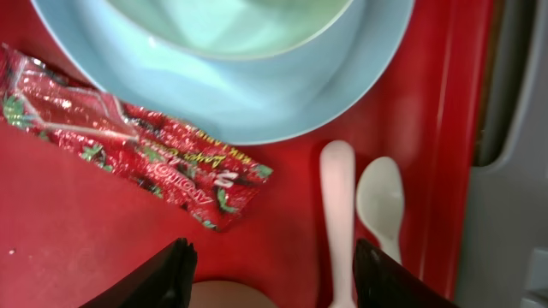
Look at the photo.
Moving the round light blue plate at pixel (255,127) toward the glossy red tray at pixel (86,225): is that a move to the left or to the right in this view?
Answer:
left
The glossy red tray at pixel (86,225) won't move. To reach it, does the round light blue plate at pixel (255,127) go up or down in the image?
Answer:
down
Will the fingertips go beyond the round light blue plate at pixel (255,127) if the gripper is pushed forward 5 centimeters? Answer yes or no.
Answer:
no
